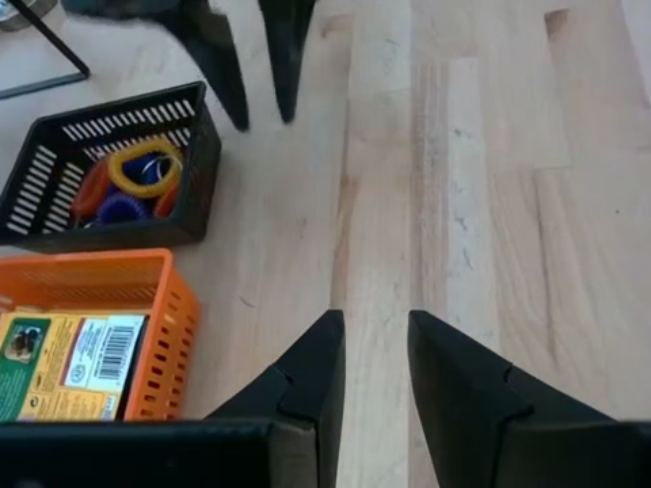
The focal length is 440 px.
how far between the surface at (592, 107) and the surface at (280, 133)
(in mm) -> 211 millimetres
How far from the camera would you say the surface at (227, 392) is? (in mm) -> 259 millimetres
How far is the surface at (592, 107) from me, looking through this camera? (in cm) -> 26.7 centimetres
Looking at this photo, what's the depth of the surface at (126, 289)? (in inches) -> 10.9 inches
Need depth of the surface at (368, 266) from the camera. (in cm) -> 26.6 centimetres
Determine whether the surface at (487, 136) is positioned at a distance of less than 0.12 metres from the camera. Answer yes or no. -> no
